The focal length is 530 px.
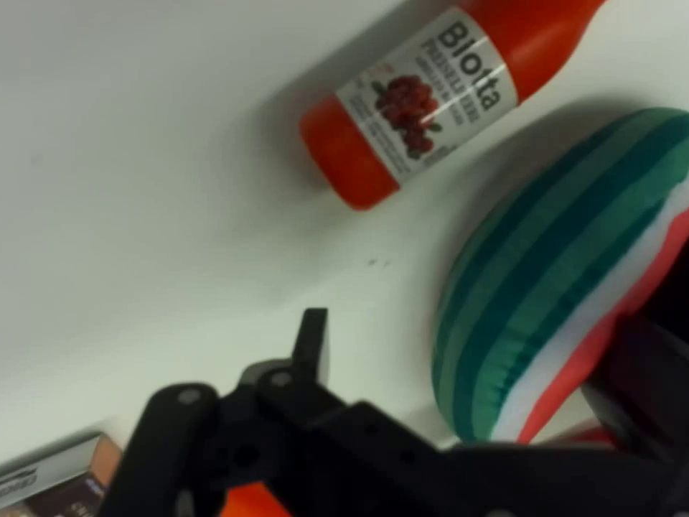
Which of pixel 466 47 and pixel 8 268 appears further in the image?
pixel 8 268

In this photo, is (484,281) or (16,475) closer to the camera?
(484,281)

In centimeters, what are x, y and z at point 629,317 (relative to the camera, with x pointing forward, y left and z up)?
(14.8, -8.2, -1.7)

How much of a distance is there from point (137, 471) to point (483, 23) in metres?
0.12

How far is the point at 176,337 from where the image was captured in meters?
0.19

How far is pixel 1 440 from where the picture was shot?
0.20 m

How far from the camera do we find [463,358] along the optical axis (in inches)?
6.45

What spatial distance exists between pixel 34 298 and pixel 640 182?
0.19m

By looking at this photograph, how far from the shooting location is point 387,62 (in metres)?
0.13

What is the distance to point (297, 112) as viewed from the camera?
0.515 ft

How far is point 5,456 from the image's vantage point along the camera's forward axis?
8.05 inches

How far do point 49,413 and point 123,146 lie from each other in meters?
0.11

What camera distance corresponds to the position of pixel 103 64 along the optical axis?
5.76 inches

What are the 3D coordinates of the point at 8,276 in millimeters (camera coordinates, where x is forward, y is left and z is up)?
(172, 106, -6)

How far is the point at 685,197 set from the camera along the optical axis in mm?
141

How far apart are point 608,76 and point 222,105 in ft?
0.39

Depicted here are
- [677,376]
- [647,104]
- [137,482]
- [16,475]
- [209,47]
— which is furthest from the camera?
[16,475]

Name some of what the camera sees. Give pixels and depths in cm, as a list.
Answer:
- red bottle (436, 86): 12.8 cm
